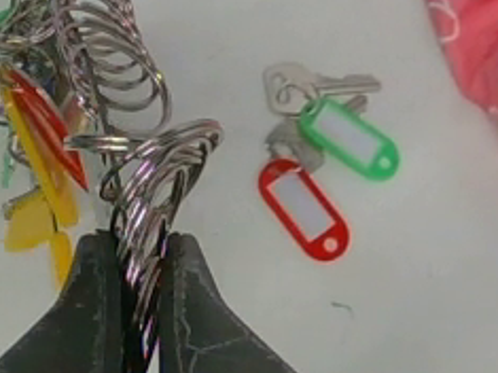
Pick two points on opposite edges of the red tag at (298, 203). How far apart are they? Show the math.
True span ≈ 4.9 cm
Edges: (268, 163), (339, 255)
Apparent span = √((339 − 268)² + (255 − 163)²) = 116 px
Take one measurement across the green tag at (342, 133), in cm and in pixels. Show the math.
True span ≈ 4.7 cm
Edges: (306, 109), (395, 170)
Apparent span = √((395 − 306)² + (170 − 109)²) = 108 px
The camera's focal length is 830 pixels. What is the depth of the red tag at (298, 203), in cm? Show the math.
Distance = focal length × true span / apparent span = 830 × 4.9 / 116 = 35.1 cm
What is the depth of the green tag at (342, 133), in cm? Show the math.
Distance = focal length × true span / apparent span = 830 × 4.7 / 108 = 36.1 cm
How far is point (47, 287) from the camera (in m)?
0.33
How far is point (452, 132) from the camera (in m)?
0.37
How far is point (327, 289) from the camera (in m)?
0.34
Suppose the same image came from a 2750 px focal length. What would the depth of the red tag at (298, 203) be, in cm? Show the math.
Distance = focal length × true span / apparent span = 2750 × 4.9 / 116 = 116.2 cm
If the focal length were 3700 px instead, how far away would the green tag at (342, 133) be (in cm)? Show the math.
Distance = focal length × true span / apparent span = 3700 × 4.7 / 108 = 161.0 cm
